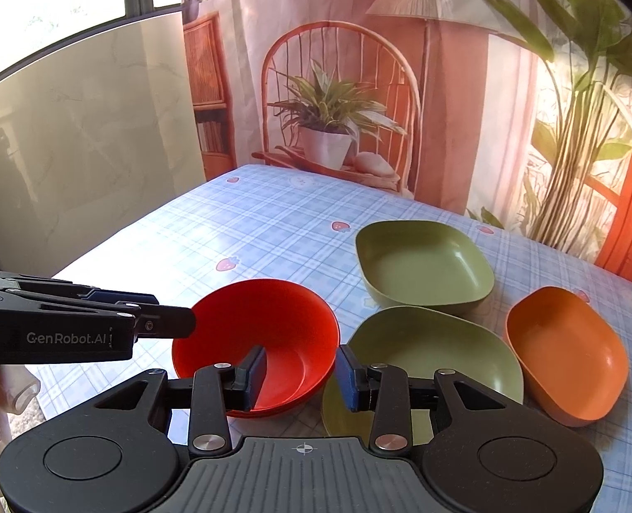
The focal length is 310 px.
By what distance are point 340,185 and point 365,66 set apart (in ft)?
0.820

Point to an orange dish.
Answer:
[568,354]

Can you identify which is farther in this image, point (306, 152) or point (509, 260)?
point (306, 152)

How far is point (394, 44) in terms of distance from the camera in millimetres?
457

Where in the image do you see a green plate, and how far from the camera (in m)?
[436, 354], 0.244 m

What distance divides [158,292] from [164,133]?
949 mm

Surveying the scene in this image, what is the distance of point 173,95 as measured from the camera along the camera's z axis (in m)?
0.952

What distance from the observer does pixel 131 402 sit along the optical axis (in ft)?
0.221

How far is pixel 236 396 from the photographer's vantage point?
0.086 meters

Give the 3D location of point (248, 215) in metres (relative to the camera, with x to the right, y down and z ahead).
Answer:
(-0.102, -0.063, 0.462)

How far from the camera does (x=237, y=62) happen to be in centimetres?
69.5

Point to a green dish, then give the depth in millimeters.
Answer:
(423, 263), 352 millimeters

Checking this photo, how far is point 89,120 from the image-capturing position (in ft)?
2.635

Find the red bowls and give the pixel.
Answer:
(257,342)

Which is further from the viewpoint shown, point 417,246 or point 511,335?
point 417,246

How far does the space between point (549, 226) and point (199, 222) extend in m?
0.605

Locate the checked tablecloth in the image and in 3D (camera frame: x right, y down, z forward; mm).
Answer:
[274, 222], at (-59, -49, 441)

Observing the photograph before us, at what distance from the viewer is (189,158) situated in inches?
43.07

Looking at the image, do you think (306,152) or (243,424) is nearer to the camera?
(243,424)

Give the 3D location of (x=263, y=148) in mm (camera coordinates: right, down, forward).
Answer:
(-140, -298, 815)

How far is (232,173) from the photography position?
2.031 feet

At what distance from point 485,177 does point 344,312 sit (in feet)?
1.307
